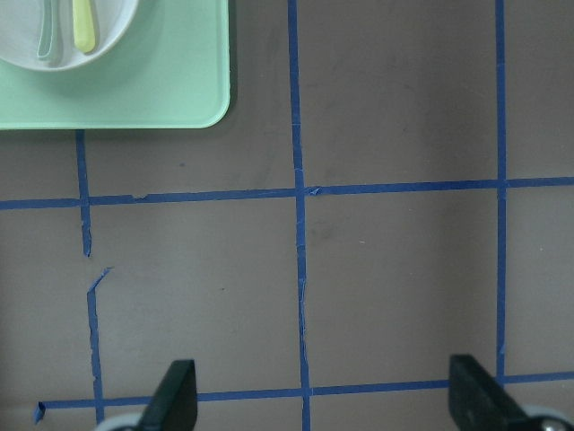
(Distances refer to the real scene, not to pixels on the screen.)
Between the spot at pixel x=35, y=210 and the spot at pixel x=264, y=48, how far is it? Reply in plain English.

The 3D distance between the spot at pixel x=264, y=48 and the spot at pixel x=35, y=210 comes to 31.5 centimetres.

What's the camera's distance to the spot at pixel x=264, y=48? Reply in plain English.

The spot at pixel x=264, y=48 is at a depth of 46.2 centimetres.

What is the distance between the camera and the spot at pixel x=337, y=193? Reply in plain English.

Looking through the camera, the spot at pixel x=337, y=193 is about 47.9 centimetres away.

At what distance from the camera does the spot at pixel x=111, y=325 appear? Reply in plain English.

The scene depth at the spot at pixel x=111, y=325 is 48.2 centimetres.

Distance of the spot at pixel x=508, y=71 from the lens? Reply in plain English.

As far as I can tell, the spot at pixel x=508, y=71 is 47.4 centimetres from the camera.

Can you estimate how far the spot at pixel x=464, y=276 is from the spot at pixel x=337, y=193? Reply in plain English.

The actual distance between the spot at pixel x=337, y=193 and the spot at pixel x=464, y=276 is close to 18.1 centimetres.

